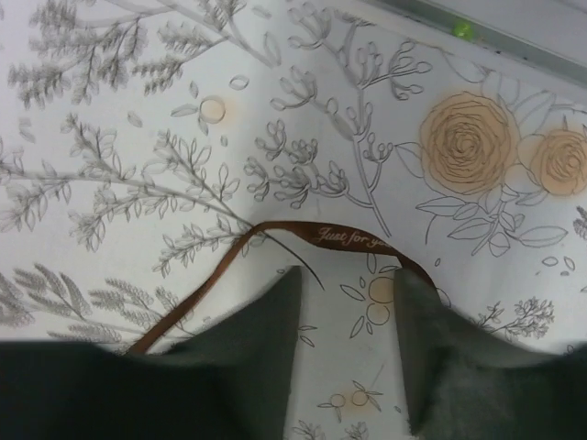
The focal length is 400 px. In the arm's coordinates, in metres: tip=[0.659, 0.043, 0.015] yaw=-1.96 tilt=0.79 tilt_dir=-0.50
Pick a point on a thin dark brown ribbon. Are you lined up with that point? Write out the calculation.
Thin dark brown ribbon: at (333, 237)
Where the gripper would land if lowered straight down: (346, 270)
Gap right in the image ~ -0.005 m
Gap up in the image ~ 0.013 m
Image right, in the arm's axes = (cos(yaw), sin(yaw)) = (cos(-1.96), sin(-1.96)) = (-0.379, -0.925)
Image up, in the arm's axes = (-sin(yaw), cos(yaw)) = (0.925, -0.379)
Move = gap right * image right + gap up * image up = -0.005 * (-0.379, -0.925) + 0.013 * (0.925, -0.379) = (0.014, 0.000) m
New position = tip + move = (0.659, 0.043) + (0.014, 0.000) = (0.673, 0.043) m
Distance to move = sqrt(0.014**2 + 0.000**2) = 0.014 m
Lined up (within 0.02 m)? 0.014 < 0.02, so yes
